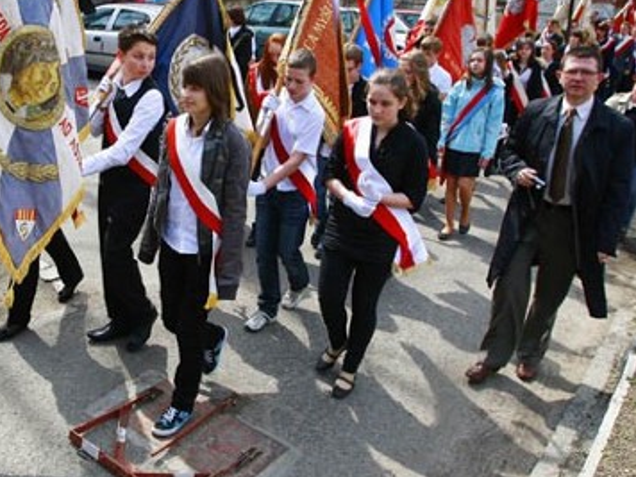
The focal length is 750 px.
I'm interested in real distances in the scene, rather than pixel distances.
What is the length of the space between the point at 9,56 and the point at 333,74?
316cm

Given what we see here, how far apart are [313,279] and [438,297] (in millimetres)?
1008

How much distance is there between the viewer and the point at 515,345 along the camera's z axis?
5.13 m

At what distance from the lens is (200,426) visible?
402 centimetres

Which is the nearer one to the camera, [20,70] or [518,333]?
[20,70]

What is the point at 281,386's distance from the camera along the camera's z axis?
15.2ft

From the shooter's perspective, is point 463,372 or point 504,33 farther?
point 504,33

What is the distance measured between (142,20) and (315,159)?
11.1 meters

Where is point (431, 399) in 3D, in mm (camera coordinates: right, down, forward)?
(641, 963, 4816)

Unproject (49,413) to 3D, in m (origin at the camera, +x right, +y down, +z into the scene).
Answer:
(-1.46, 0.95, 3.92)

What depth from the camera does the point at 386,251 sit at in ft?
14.5

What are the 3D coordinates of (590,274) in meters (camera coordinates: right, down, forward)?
(1.59, 0.20, 4.96)

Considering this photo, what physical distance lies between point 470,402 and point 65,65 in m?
3.18

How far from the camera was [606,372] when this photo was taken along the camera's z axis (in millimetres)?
5470

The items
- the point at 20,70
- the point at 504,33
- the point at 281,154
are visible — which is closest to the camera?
the point at 20,70

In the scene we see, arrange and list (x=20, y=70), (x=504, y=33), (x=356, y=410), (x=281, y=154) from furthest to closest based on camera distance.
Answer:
(x=504, y=33)
(x=281, y=154)
(x=356, y=410)
(x=20, y=70)

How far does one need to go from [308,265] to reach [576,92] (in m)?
2.88

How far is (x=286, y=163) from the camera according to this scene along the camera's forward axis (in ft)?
17.0

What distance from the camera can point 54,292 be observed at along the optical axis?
5336mm

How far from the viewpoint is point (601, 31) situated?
16.6 meters

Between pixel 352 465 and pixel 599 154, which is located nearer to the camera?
pixel 352 465

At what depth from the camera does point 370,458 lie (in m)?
4.10

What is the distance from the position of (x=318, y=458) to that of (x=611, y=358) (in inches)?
103
